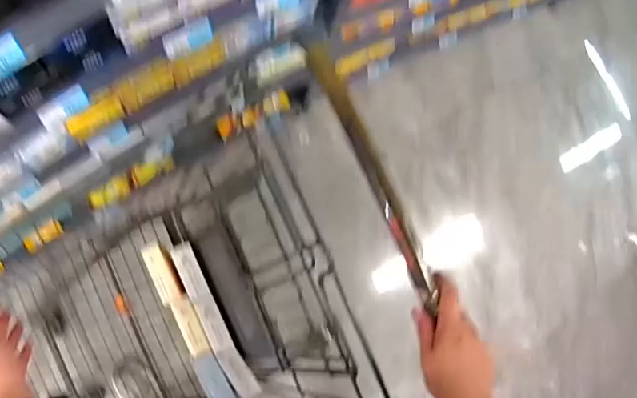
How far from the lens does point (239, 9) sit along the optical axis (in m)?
0.78

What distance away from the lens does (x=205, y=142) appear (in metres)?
1.29

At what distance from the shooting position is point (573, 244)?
1.66 meters

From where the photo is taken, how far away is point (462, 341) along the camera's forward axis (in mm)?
498

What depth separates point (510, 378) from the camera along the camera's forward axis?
1528 millimetres

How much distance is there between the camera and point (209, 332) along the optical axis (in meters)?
0.80

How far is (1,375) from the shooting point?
481mm

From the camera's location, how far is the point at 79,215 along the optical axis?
47.97 inches
